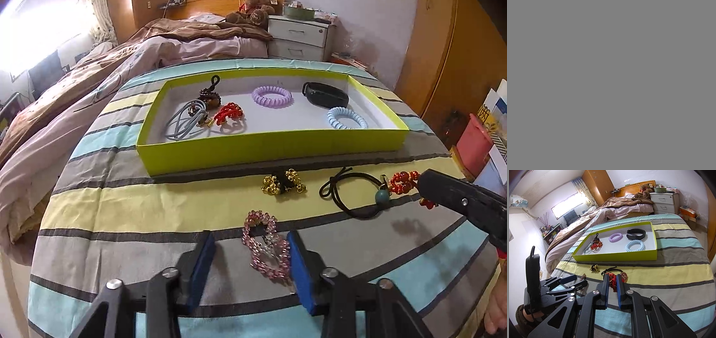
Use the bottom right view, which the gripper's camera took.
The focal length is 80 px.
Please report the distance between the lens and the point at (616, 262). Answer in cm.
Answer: ~21.0 centimeters.
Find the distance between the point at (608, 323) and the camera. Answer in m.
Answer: ~0.107 meters.
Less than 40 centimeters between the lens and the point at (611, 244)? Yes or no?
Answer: Yes.
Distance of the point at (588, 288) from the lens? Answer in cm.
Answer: ~18.3 centimeters.
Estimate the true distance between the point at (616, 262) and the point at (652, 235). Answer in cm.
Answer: ~15.0 centimeters.
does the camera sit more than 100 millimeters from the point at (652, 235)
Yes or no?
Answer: Yes.
